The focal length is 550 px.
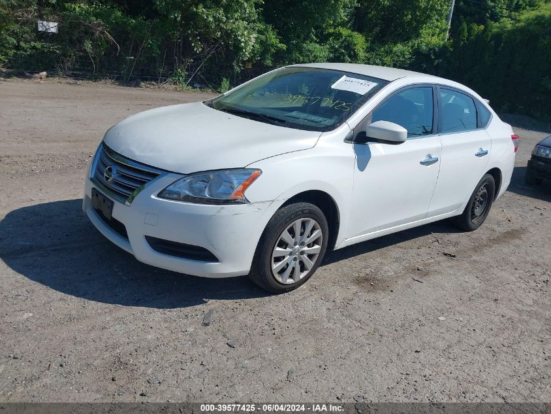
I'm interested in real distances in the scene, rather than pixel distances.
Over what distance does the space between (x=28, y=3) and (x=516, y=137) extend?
13.9 metres

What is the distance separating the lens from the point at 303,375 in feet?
11.5

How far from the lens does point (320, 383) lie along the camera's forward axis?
3457 mm

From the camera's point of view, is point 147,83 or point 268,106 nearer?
point 268,106

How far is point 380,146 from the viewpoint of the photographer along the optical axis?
4.91 m

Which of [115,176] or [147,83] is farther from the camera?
[147,83]

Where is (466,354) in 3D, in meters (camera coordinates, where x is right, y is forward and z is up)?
(1.39, 4.00, -1.07)

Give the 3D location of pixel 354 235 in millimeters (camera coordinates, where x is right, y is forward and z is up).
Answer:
(711, 4922, -252)

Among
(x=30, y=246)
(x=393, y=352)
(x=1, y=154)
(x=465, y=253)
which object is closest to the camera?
(x=393, y=352)

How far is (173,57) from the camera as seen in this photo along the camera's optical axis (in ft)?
60.5

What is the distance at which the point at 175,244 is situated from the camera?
403 centimetres

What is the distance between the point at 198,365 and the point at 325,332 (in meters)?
1.03

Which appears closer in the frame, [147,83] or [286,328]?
[286,328]

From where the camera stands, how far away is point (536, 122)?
21490 millimetres

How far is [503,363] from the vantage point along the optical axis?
3948 millimetres

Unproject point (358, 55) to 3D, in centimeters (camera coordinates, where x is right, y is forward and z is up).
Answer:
(363, 2413, 663)

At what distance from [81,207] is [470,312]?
156 inches

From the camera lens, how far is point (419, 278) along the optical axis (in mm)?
5231

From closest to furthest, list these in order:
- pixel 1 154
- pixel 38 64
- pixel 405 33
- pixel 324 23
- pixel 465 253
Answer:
1. pixel 465 253
2. pixel 1 154
3. pixel 38 64
4. pixel 324 23
5. pixel 405 33

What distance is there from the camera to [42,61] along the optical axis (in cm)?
1579

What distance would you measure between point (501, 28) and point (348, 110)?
2199cm

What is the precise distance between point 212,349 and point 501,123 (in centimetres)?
495

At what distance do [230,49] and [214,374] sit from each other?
17.3 metres
